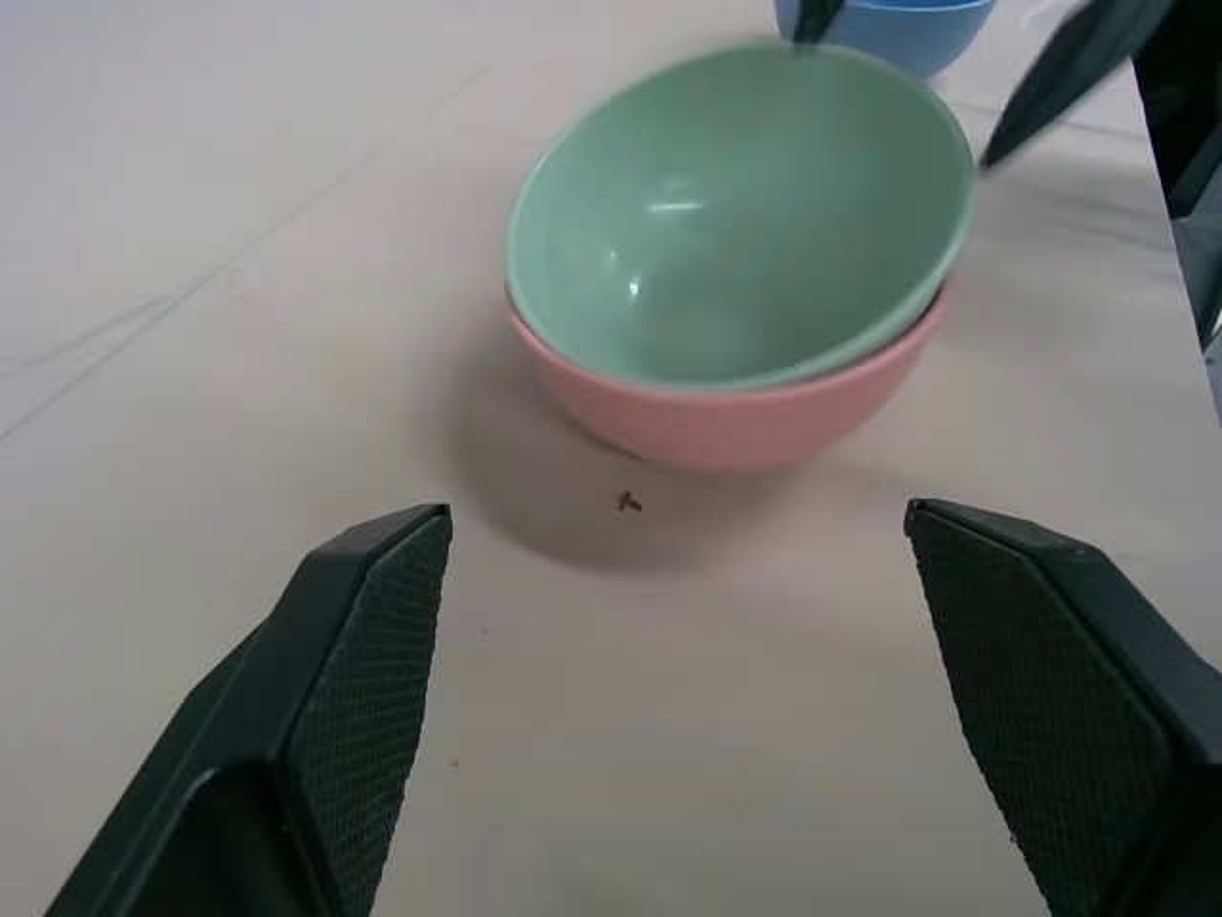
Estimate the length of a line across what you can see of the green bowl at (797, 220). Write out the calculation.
True span ≈ 12.7 cm
Edge pixels: (518, 200), (964, 232)
Span in the image = √((964 − 518)² + (232 − 200)²) = 447 px
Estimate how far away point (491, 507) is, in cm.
23.6
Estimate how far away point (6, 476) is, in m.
0.248
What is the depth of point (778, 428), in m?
0.183
